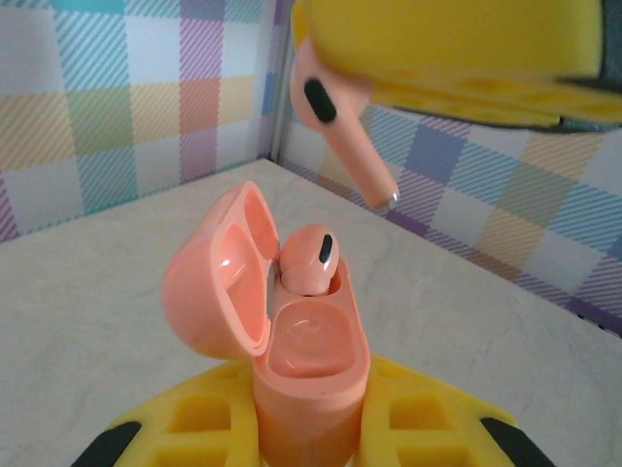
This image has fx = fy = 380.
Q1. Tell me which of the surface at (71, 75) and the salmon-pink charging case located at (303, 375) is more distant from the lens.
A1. The surface at (71, 75)

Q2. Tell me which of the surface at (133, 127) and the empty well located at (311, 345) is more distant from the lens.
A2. The surface at (133, 127)

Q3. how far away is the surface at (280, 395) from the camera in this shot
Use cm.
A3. 6.0 cm

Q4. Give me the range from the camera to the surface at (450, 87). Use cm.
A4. 6.2 cm

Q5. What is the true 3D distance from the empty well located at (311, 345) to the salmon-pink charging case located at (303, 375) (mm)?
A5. 7 mm

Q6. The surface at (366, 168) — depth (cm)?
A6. 6.3 cm

